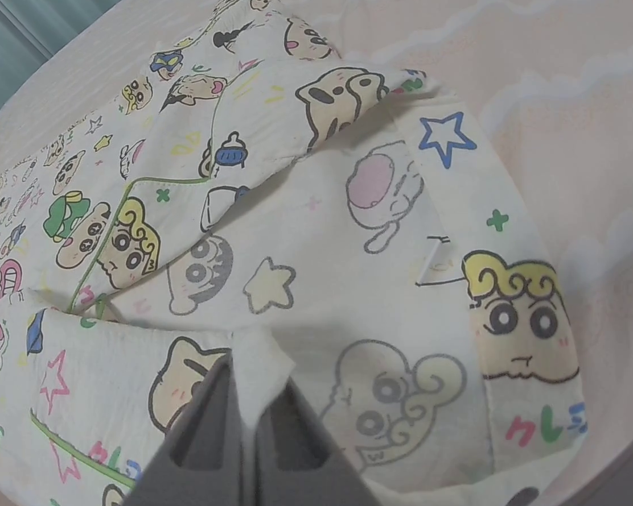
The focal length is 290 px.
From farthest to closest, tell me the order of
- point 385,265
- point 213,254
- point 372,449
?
1. point 213,254
2. point 385,265
3. point 372,449

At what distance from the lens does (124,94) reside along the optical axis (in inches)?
8.63

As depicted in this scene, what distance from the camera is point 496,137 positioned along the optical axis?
0.118 meters

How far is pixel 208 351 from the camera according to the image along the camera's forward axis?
0.093 meters

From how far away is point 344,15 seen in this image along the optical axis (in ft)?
0.601

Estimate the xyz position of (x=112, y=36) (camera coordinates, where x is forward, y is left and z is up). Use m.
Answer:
(0.444, 0.442, 0.491)

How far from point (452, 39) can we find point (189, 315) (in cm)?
21.0

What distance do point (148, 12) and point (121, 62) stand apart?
256mm

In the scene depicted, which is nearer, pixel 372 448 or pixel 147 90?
pixel 372 448

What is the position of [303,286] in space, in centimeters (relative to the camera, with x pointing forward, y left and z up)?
(10.9, 0.5, -1.2)

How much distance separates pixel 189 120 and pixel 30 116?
2.140 ft

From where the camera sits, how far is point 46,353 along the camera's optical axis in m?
0.096

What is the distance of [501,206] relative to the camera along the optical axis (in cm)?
10.4

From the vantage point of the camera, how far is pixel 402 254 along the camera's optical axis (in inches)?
4.40

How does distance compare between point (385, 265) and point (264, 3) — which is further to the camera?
point (264, 3)

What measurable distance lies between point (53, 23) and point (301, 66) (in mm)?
1806

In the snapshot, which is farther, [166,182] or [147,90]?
[147,90]

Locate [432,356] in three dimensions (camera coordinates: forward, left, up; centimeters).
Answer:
(9.5, -3.8, -3.3)

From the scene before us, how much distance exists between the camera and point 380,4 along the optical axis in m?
0.179

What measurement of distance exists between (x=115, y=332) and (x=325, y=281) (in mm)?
86

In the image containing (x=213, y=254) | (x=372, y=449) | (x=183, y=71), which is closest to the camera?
(x=372, y=449)

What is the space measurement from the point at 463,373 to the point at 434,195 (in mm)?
64

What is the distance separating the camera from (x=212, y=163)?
0.450 feet
